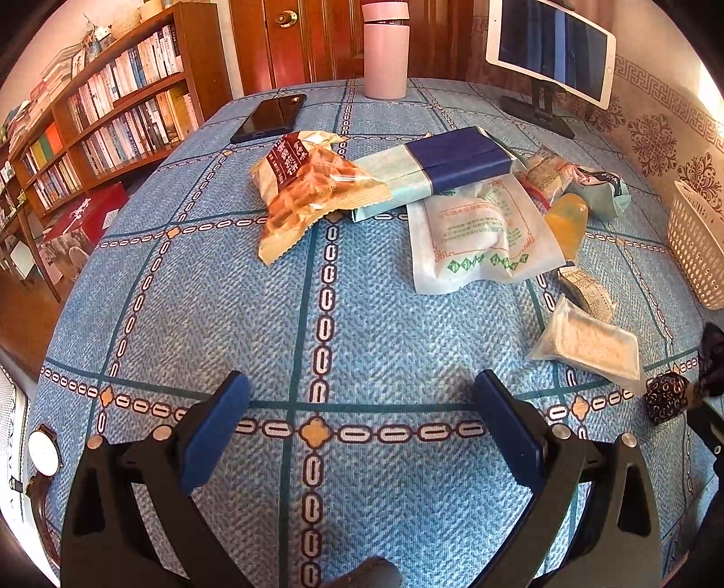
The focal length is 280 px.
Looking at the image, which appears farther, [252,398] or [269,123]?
[269,123]

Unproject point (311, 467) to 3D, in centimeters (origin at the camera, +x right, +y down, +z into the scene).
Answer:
(-1.9, 6.7, 9.3)

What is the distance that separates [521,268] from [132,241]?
28.2 centimetres

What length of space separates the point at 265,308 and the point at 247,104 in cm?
43.6

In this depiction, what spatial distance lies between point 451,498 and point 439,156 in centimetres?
18.9

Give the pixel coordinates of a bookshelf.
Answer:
(113,113)

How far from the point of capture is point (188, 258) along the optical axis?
159mm

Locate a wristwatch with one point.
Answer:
(44, 452)

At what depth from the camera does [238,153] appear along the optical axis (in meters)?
0.246

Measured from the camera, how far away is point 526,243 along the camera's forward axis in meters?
0.125

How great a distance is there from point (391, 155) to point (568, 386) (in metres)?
0.180

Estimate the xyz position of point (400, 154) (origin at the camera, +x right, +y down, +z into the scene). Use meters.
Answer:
(0.028, -0.098, 0.174)

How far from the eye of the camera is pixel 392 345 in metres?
0.123

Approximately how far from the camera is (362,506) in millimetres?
84

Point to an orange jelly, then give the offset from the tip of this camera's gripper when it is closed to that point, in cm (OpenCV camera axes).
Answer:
(565, 222), offset (12.7, -8.0, 0.1)

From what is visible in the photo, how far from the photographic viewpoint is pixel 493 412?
88 millimetres

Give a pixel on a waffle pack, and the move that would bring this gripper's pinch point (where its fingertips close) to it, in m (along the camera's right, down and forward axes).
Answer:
(307,190), offset (-0.026, -0.089, 0.002)

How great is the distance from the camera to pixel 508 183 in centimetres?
16.0

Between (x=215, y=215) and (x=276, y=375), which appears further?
(x=215, y=215)

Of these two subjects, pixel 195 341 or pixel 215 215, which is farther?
pixel 215 215

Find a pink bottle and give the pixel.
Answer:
[386,49]

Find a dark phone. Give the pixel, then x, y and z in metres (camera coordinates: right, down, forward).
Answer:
(269,118), at (-0.115, -0.228, 0.289)

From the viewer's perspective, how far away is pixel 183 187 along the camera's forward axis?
21.6 centimetres
